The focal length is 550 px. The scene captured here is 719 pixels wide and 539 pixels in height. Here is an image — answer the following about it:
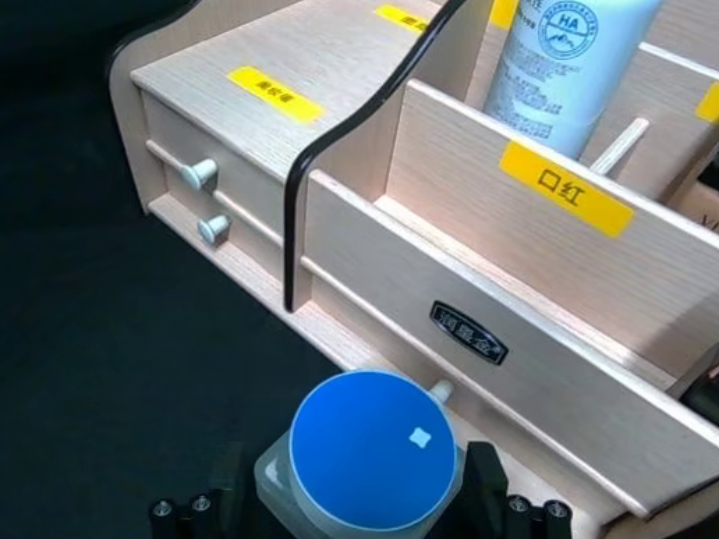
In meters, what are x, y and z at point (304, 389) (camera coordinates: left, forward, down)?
(0.025, 0.243, 0.054)

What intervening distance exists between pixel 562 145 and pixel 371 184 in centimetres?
8.1

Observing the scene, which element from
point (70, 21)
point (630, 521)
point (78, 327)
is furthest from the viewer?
point (70, 21)

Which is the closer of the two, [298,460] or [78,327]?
[298,460]

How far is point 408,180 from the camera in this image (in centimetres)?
25.0

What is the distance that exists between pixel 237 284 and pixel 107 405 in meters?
0.084

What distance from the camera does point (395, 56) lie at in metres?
0.277

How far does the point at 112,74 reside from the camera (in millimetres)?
239

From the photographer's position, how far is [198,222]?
0.268 metres

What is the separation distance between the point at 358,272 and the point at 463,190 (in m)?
0.057

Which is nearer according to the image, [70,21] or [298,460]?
[298,460]

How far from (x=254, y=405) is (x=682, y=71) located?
214mm

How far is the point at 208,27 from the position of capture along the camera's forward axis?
265 millimetres

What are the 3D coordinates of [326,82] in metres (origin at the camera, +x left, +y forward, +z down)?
(0.015, 0.256, -0.086)

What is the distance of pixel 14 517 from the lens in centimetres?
19.4

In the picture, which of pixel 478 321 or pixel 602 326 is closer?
pixel 478 321

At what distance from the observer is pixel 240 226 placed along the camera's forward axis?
26.5 cm

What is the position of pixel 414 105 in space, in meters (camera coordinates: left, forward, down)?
(-0.022, 0.225, -0.066)

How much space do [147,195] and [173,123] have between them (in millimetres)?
63

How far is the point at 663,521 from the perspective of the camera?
0.553 ft

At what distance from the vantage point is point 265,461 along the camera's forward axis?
0.189m

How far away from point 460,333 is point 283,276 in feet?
0.337

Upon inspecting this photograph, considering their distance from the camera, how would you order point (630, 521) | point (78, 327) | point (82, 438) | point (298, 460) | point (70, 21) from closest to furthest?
point (298, 460) → point (630, 521) → point (82, 438) → point (78, 327) → point (70, 21)
